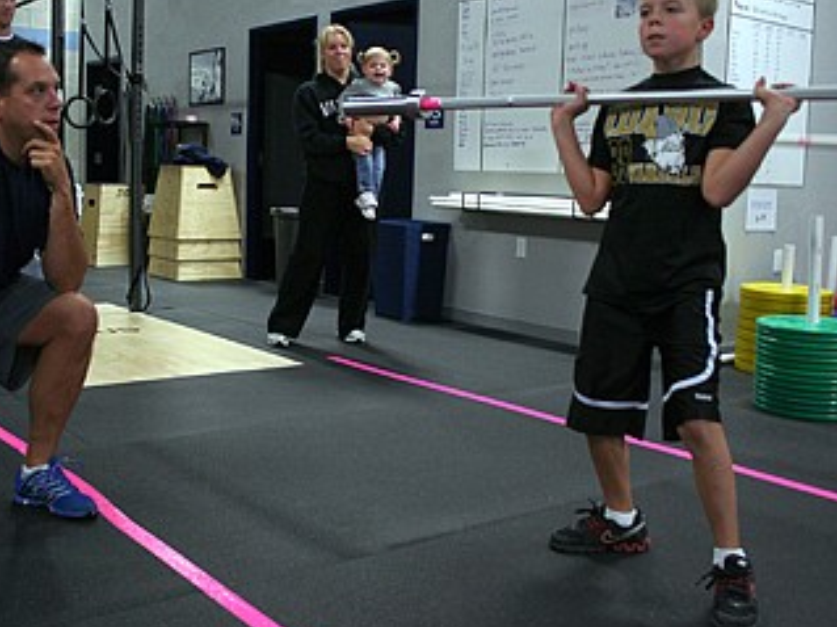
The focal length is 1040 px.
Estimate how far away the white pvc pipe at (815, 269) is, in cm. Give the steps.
Endpoints: (817, 214), (812, 323)
True span ≈ 36.6 cm
Span in pixels = sqrt((817 - 812)^2 + (323 - 214)^2) = 109 px
Depth = focal length * true span / span in pixels = 1040 * 36.6 / 109 = 349.2 cm
